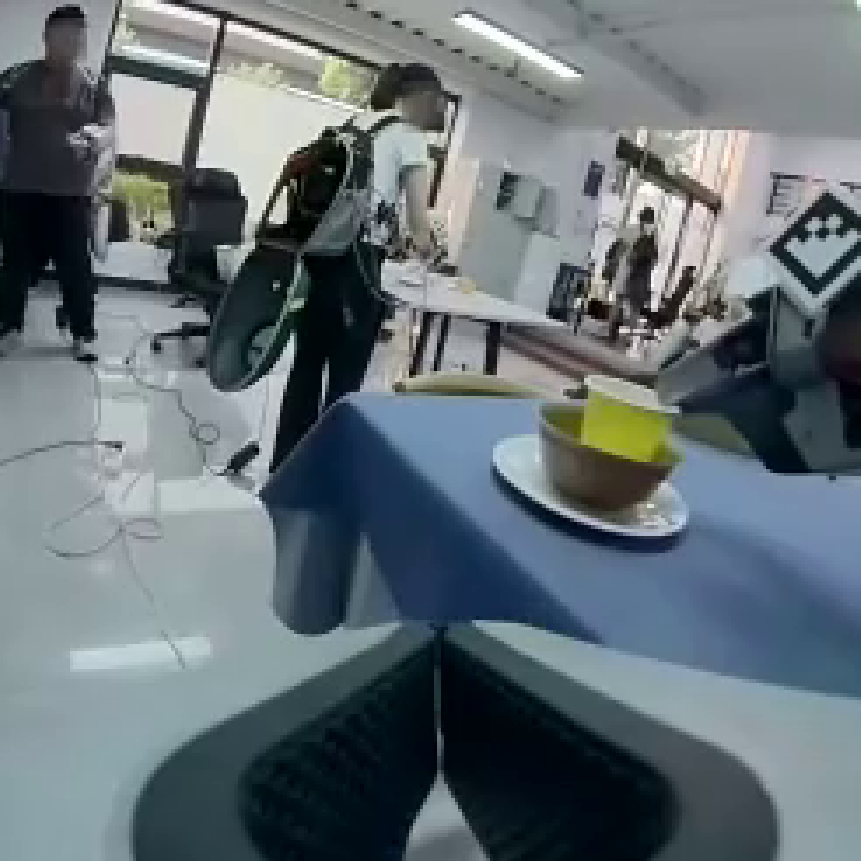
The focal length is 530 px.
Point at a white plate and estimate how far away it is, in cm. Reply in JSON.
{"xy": [516, 463], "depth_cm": 39.8}
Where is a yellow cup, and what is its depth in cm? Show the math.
Position in the image: (624, 418)
Endpoints: (586, 410), (668, 428)
Size in the image = √((668 - 586)² + (428 - 410)²) = 84 px
Physical size ≈ 6.2 cm
Depth = focal length · physical size / size in the image = 530 · 6.2 / 84 = 39.1 cm
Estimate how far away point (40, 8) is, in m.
3.095
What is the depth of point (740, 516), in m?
0.428
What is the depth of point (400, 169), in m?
1.637
